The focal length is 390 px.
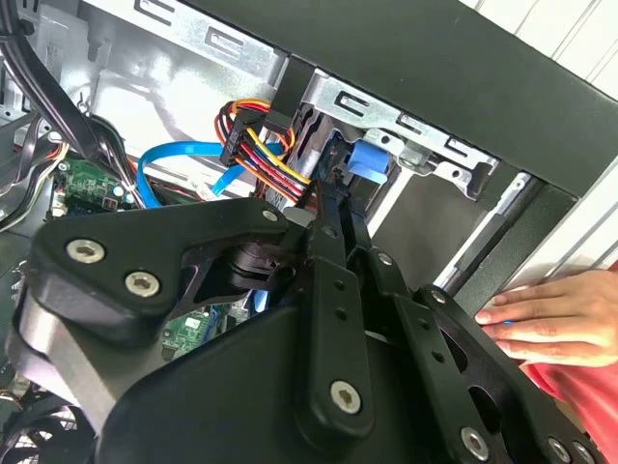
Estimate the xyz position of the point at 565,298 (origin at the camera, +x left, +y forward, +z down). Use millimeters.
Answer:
(-258, 378, 68)

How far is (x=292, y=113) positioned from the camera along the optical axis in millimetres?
135

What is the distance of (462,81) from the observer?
13.0 centimetres

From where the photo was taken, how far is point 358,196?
0.169m

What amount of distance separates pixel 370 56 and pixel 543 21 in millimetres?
243

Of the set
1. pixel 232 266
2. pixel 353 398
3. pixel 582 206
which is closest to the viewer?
pixel 353 398

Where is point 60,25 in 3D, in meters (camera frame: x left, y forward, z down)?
(0.135, 0.208, -0.112)

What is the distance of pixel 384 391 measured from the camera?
7.8 cm

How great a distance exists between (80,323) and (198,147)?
5.48 inches

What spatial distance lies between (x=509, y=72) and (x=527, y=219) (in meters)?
0.063

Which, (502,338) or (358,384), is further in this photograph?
(502,338)

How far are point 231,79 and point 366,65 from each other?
0.188 metres

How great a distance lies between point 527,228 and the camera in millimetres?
162

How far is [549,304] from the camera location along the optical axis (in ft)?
1.239

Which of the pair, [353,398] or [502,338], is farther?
[502,338]

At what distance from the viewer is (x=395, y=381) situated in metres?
0.081

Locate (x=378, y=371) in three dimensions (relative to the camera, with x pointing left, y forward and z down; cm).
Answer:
(-1.5, 8.2, 3.0)

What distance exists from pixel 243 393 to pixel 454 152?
12.3 cm

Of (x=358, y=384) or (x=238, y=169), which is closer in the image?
(x=358, y=384)

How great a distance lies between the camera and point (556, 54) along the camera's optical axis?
0.296 meters

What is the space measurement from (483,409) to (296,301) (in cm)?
5.5

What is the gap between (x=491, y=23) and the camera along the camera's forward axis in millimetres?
122

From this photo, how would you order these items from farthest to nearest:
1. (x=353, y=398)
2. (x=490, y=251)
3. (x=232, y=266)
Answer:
(x=490, y=251)
(x=232, y=266)
(x=353, y=398)
